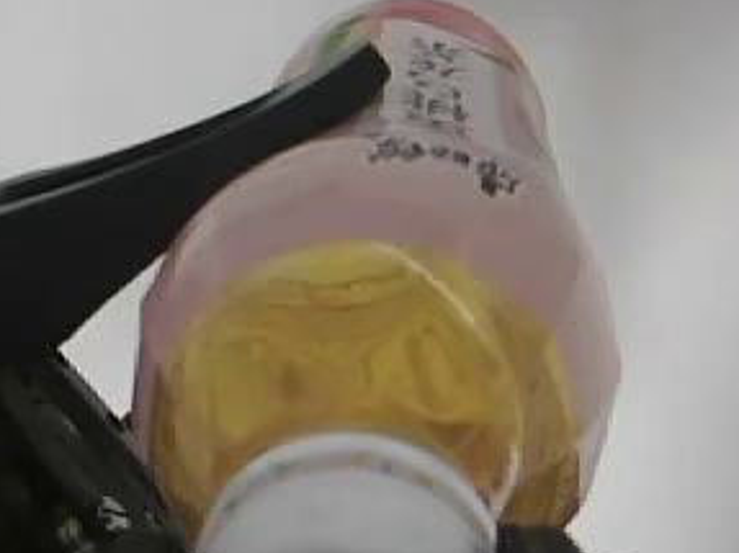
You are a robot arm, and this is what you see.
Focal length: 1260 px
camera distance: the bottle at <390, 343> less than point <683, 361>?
Yes.
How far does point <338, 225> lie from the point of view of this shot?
Roughly 14.0 centimeters from the viewpoint.
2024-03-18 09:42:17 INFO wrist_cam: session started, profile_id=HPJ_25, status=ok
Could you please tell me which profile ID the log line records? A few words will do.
Profile ID HPJ_25
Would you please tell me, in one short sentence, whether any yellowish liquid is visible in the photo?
Yes, some yellowish liquid is visible.
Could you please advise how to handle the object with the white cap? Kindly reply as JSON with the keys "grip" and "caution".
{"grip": "Hold it around the body with firm but gentle pressure", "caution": "Avoid squeezing hard, and keep the cap closed to prevent spills"}
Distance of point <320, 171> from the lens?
I'd estimate 14.8 centimeters.
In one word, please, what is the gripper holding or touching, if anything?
Bottle
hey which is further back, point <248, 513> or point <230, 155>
Point <230, 155> is further away.
